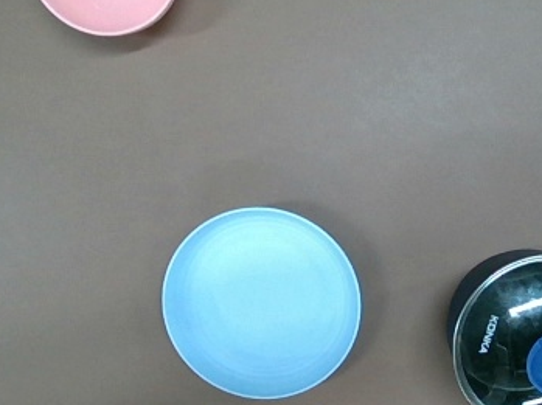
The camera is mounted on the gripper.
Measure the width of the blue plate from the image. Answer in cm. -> 20 centimeters
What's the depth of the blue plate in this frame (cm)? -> 62 centimeters
